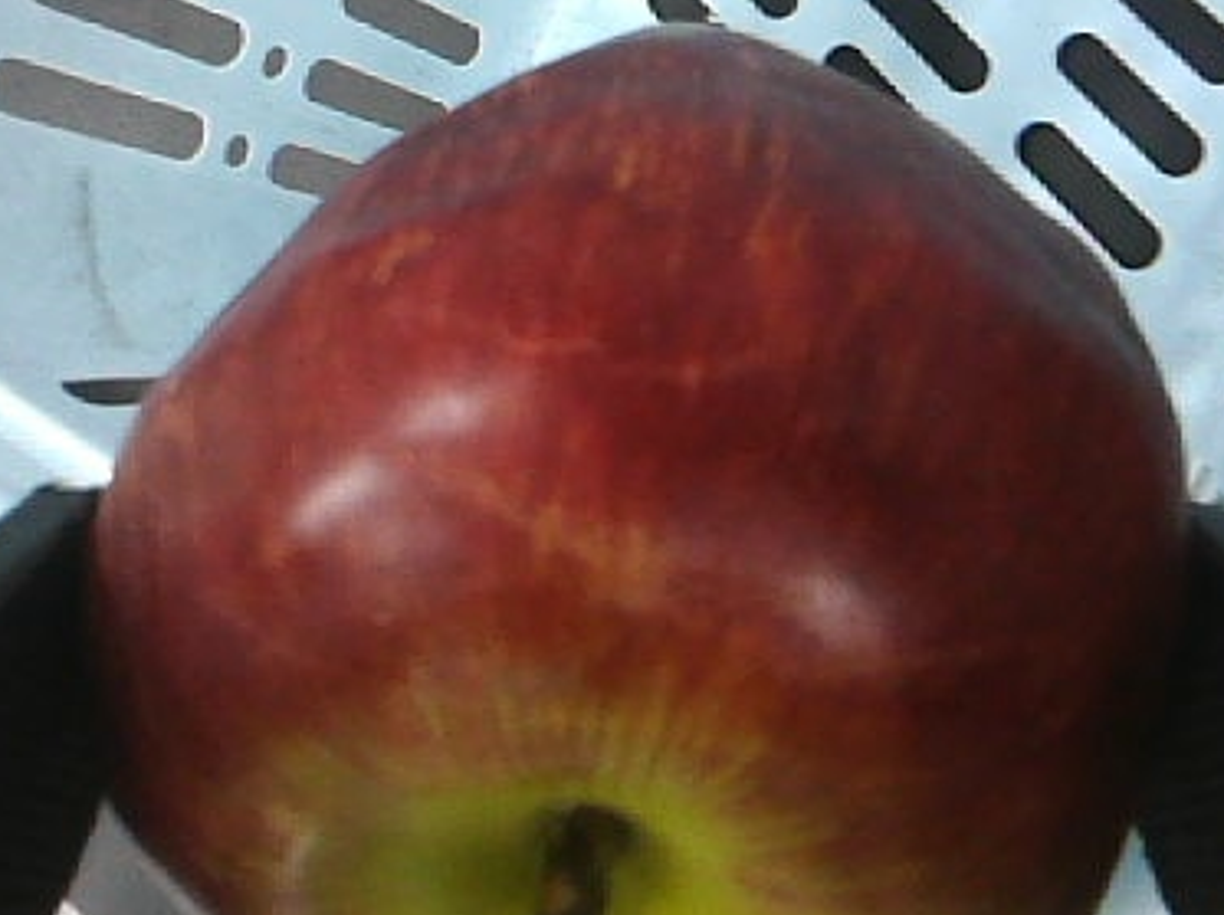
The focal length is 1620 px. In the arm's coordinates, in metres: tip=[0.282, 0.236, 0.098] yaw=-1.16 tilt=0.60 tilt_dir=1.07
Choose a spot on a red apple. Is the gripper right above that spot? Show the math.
Red apple: pixel (641, 523)
Where the gripper would land: (650, 629)
Error right in the picture ≈ 0.010 m
Error up in the picture ≈ 0.010 m
Picture right, in the arm's axes = (cos(yaw), sin(yaw)) = (cos(-1.16), sin(-1.16)) = (0.399, -0.917)
Picture up, in the arm's axes = (-sin(yaw), cos(yaw)) = (0.917, 0.399)
Move = error right × picture right + error up × picture up = 0.010 × (0.399, -0.917) + 0.010 × (0.917, 0.399) = (0.013, -0.005) m
New position = tip + move = (0.282, 0.236) + (0.013, -0.005) = (0.295, 0.231) m
Length of the move = √(0.013² + (-0.005)²) = 0.014 m
Lined up (within 0.02 m)? 0.014 < 0.02, so yes
